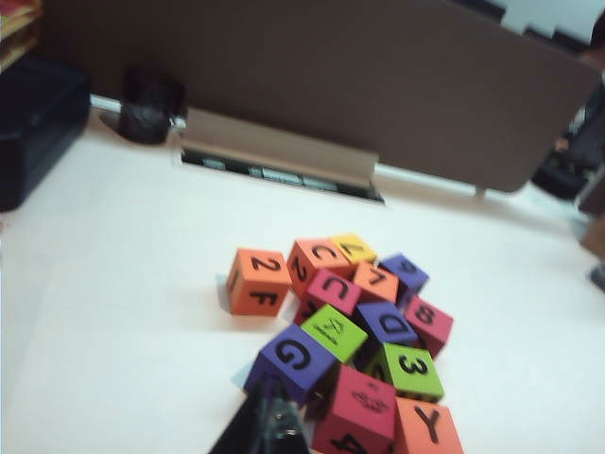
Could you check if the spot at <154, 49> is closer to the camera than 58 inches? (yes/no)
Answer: Yes.
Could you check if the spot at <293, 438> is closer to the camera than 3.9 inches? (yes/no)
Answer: Yes.
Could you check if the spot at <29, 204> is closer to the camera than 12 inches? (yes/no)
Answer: No.
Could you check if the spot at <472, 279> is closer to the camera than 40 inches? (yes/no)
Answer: Yes.
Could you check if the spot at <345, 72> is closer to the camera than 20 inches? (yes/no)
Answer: No.
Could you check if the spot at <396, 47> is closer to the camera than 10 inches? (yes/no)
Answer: No.
